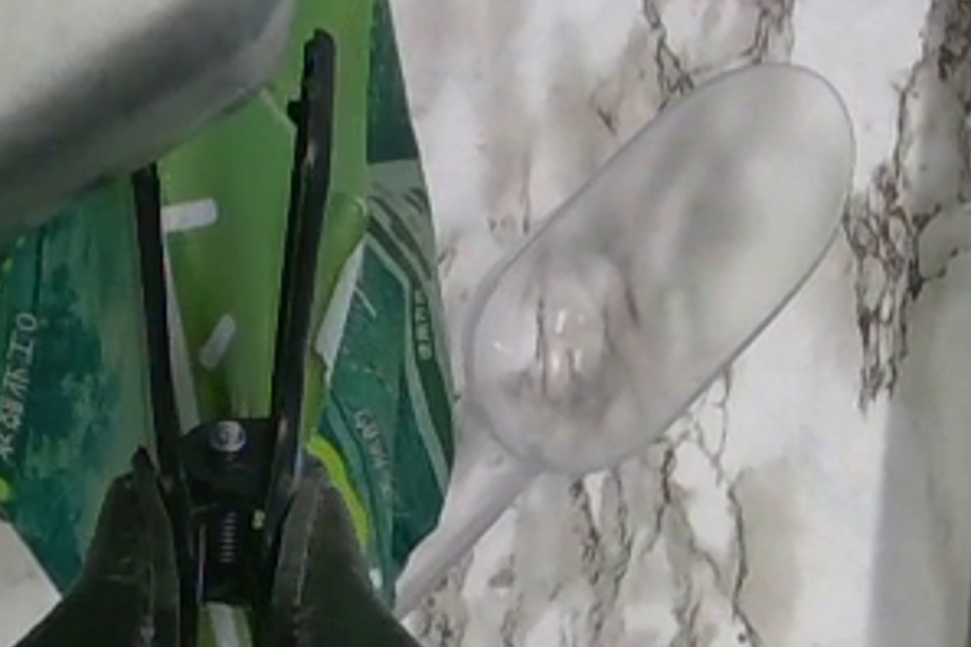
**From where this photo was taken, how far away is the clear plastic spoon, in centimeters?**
36.3 cm.

